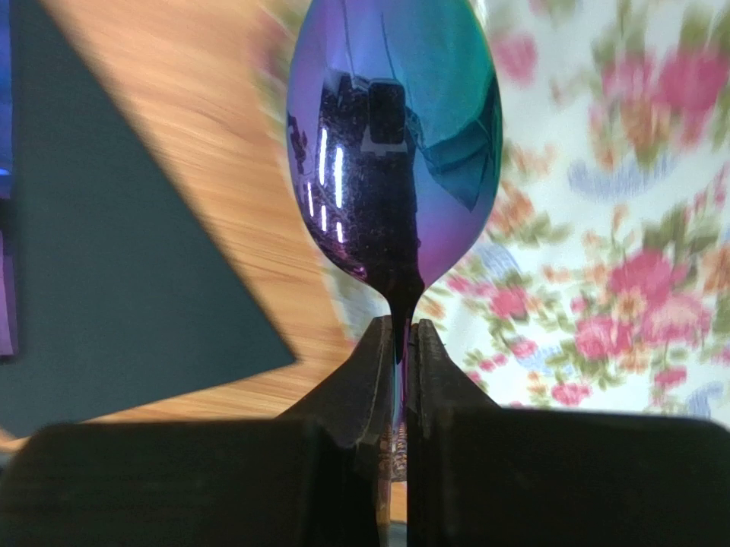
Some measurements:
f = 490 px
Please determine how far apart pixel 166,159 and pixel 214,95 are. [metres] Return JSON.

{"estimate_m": 0.034}

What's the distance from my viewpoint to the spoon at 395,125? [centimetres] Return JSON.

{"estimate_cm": 10.0}

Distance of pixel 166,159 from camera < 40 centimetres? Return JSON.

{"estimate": true}

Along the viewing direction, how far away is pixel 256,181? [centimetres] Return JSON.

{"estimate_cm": 19.6}

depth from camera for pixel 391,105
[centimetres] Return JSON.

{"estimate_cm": 9.9}

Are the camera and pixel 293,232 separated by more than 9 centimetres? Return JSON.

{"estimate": true}

